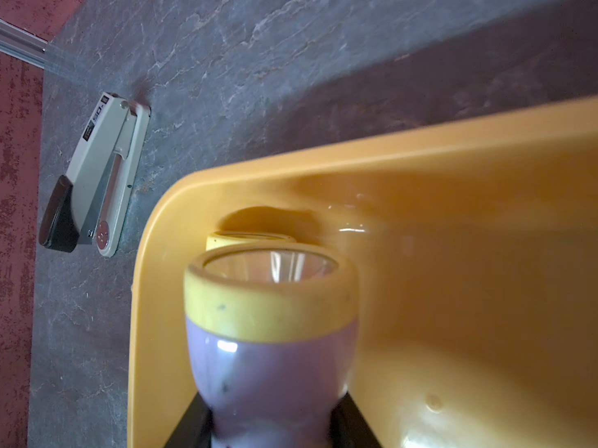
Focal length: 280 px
Question: In the real world, how long is the stapler? [cm] Tell me briefly.
Answer: Approximately 13.6 cm.

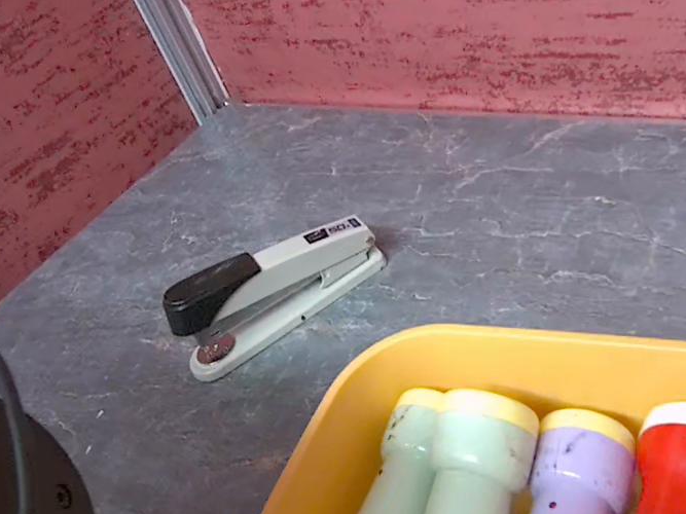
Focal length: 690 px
Question: In the real world, how long is the grey-white stapler? [cm] Tell me briefly.
Answer: Approximately 14.1 cm.

